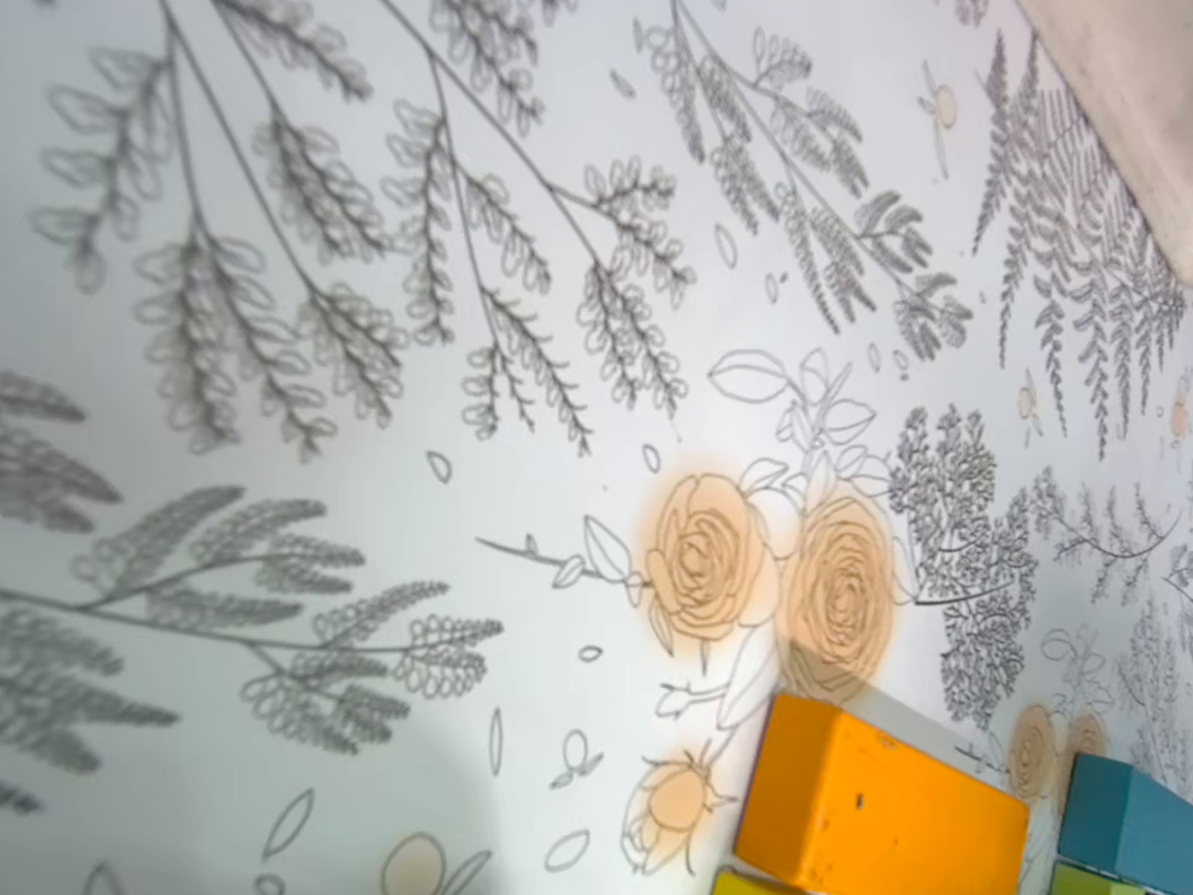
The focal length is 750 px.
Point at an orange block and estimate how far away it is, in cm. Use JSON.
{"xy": [865, 822], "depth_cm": 13.3}
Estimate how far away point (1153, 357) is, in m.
0.25
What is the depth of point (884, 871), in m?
0.14
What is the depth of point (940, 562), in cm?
17.1
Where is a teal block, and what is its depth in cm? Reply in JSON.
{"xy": [1131, 831], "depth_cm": 21.5}
